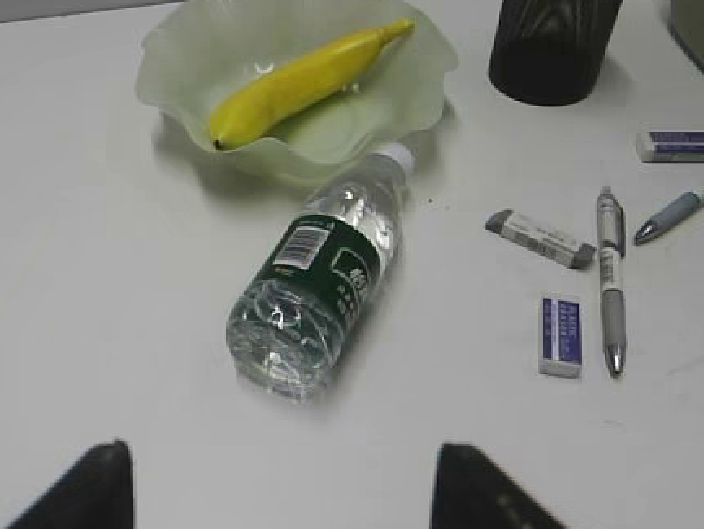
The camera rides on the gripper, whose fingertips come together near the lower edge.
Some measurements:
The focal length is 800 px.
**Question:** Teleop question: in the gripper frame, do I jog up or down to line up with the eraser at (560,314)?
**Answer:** Down

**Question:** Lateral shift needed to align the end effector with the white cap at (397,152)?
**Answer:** 3.0 inches right

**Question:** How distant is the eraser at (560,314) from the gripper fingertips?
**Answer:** Roughly 13.9 inches

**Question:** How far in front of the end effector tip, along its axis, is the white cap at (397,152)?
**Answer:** Roughly 15.0 inches

